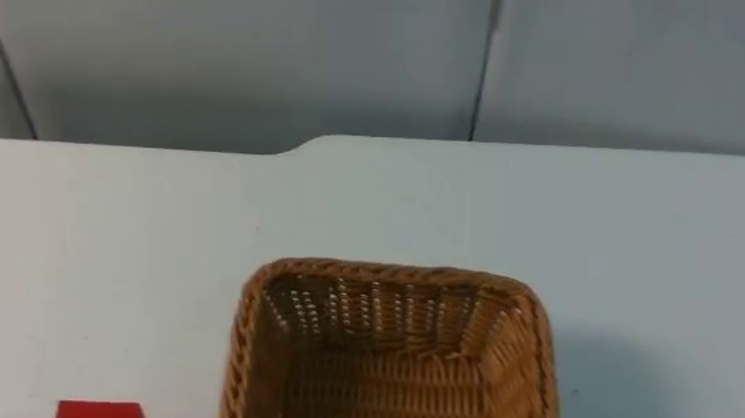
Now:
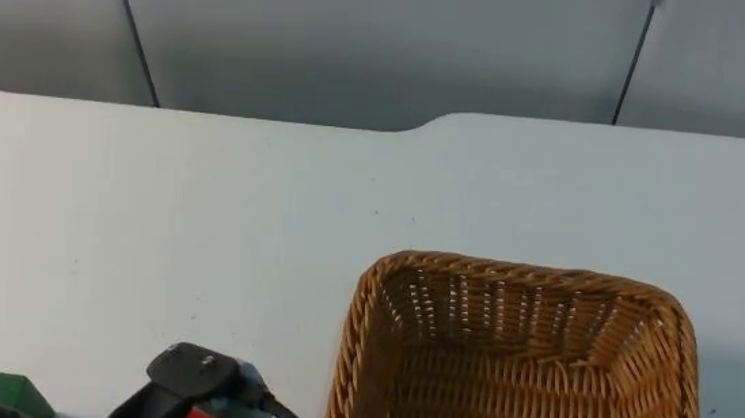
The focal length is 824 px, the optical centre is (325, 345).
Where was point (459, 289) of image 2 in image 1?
[338, 292]
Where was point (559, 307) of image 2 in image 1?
[430, 303]
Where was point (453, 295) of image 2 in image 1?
[333, 298]
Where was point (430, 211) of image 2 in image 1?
[308, 224]
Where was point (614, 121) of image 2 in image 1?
[470, 137]
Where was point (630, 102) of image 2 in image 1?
[483, 119]
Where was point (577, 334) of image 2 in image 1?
[448, 328]
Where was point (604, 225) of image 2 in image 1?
[467, 231]
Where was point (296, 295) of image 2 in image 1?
[184, 310]
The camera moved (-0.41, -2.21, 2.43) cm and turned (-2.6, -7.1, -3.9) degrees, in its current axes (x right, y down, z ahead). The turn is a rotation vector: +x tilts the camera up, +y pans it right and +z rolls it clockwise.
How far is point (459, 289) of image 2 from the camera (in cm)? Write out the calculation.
Match in image 1: (338, 292)
Lens distortion: small
With the camera's turn undone = (338, 292) rotated by (2.6, 7.1, 3.9) degrees = (446, 258)
Shift in y = 258 - 289 = -31 px
Pixels from centre = 258 - 345 = -87 px
Depth = (focal length * move down - pixels from centre * move ahead) / shift = (824 * (-2.21) - (-87) * 2.43) / (-31) = (-1821.04 - (-211.41)) / (-31) = -1609.63 / (-31) = 51.9 cm
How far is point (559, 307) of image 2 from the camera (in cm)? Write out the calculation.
Match in image 1: (430, 303)
Lens distortion: small
With the camera's turn undone = (430, 303) rotated by (2.6, 7.1, 3.9) degrees = (540, 275)
Shift in y = 275 - 307 = -32 px
Pixels from centre = 275 - 345 = -70 px
Depth = (focal length * move down - pixels from centre * move ahead) / shift = (824 * (-2.21) - (-70) * 2.43) / (-32) = (-1821.04 - (-170.1)) / (-32) = -1650.94 / (-32) = 51.6 cm
